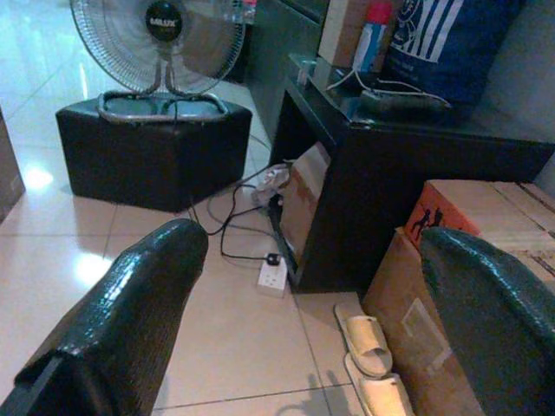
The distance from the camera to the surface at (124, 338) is 6.2 centimeters.
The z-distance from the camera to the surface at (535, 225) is 69.5 centimeters.
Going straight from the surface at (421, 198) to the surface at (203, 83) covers 69.6 centimeters.
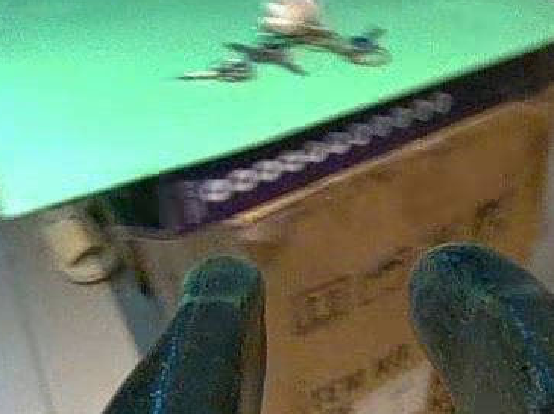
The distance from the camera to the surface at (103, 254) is 109.1 centimeters.
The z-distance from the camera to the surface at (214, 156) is 36.4 centimeters.
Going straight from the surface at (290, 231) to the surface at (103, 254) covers 74.2 centimeters.
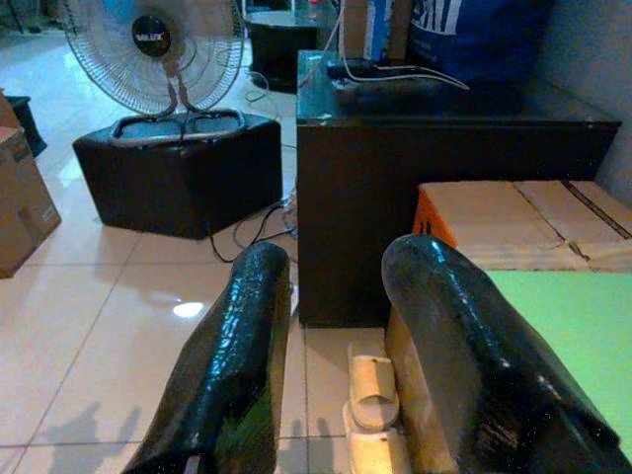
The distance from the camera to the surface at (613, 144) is 68.8 centimeters.
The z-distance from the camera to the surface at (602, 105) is 72.2 centimeters.
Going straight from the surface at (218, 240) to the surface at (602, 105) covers 99.6 centimeters.
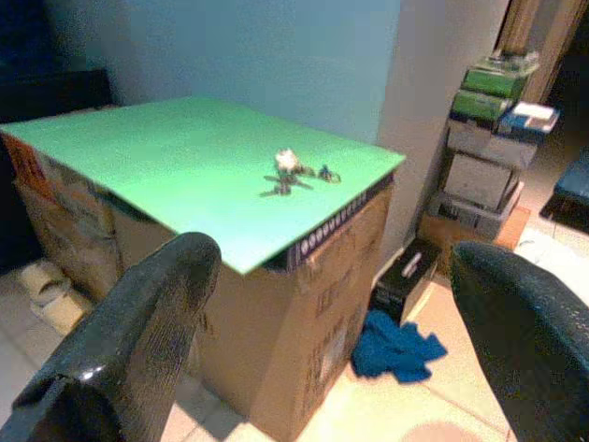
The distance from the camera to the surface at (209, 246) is 9.8 centimeters.
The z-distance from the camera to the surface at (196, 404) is 86.1 centimeters.
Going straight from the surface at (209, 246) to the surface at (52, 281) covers 115.5 centimeters.
